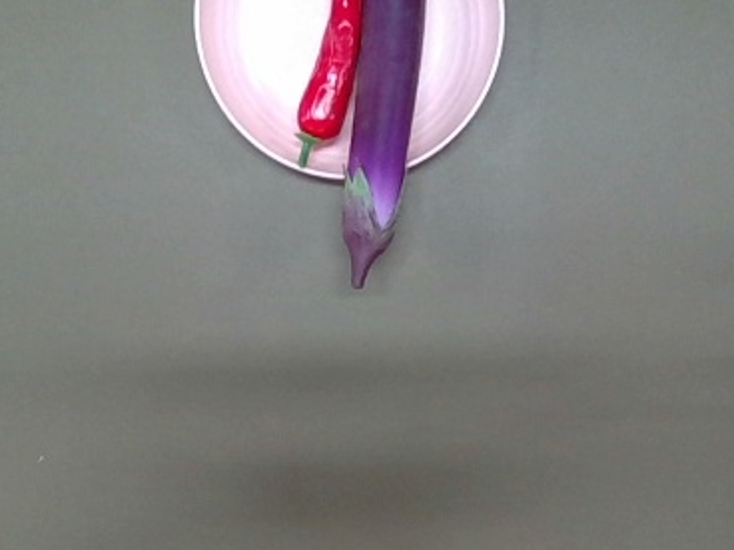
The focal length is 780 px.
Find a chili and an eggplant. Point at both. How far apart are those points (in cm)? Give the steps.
Chili: at (332, 26), depth ~ 48.8 cm
Eggplant: at (383, 36), depth ~ 46.6 cm
Offset in the image plane ~ 3.6 cm
Depth offset = 48.8 - 46.6 = 2.2 cm
Total distance = sqrt(offset in the image plane**2 + depth offset**2) = sqrt(3.6**2 + 2.2**2) = 4.2 cm
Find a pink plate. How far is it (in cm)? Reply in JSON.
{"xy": [256, 16], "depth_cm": 50.6}
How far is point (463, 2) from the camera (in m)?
0.498
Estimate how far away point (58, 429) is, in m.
0.553
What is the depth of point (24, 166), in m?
0.526
